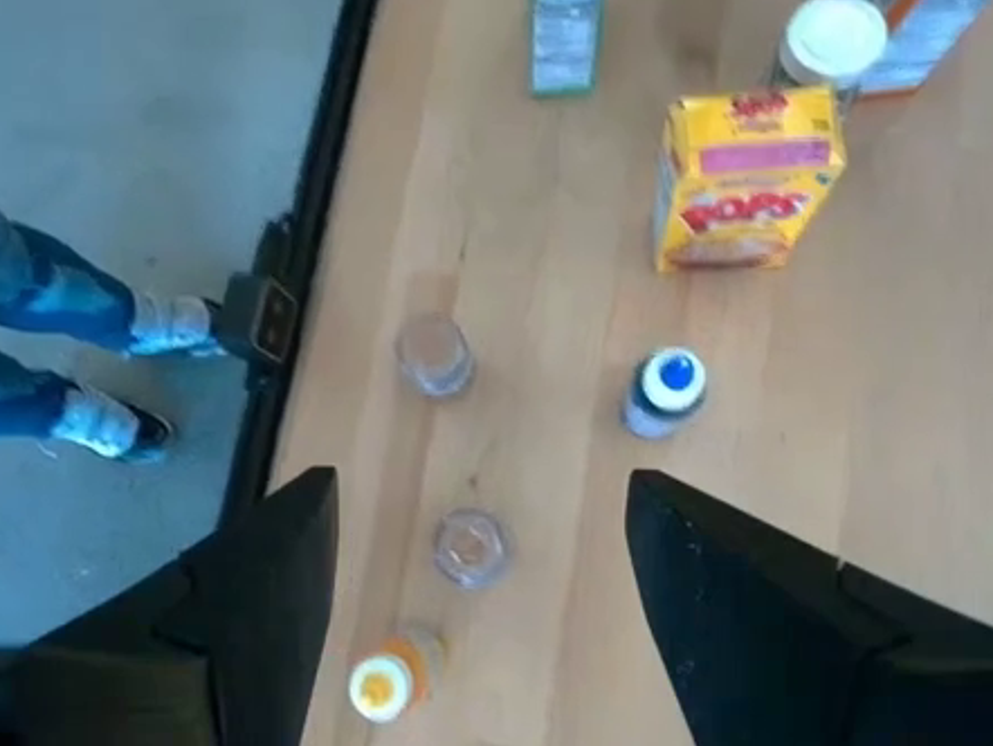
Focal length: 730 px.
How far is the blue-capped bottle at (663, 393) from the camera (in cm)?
34.4
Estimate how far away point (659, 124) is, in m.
0.466
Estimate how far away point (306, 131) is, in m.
1.480
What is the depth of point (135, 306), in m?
1.212
